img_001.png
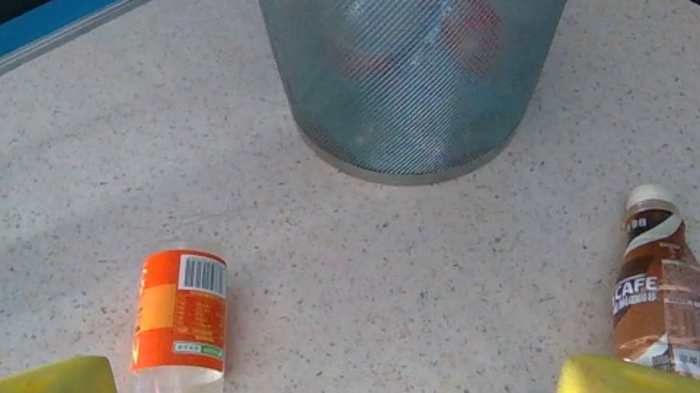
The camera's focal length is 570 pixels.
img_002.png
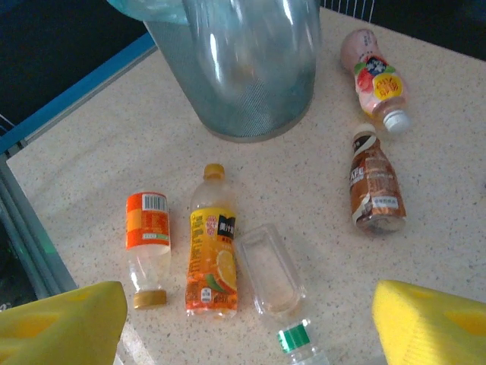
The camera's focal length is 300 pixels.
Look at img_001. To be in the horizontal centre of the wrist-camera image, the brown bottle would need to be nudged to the left.
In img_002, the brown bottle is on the right.
